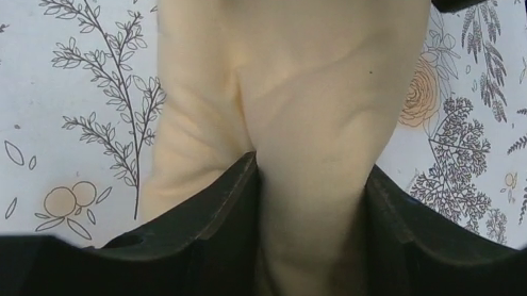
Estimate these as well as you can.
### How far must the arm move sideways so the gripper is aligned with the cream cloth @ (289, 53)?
The side offset from the fingertips to the cream cloth @ (289, 53) works out to 0.6 centimeters left.

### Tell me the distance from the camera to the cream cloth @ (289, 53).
In this image, the depth of the cream cloth @ (289, 53) is roughly 13.0 centimeters.

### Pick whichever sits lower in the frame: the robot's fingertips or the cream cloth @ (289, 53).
In the frame, the robot's fingertips appear lower than the cream cloth @ (289, 53).

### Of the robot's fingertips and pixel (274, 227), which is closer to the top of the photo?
The robot's fingertips are nearer the top of the photo than pixel (274, 227).

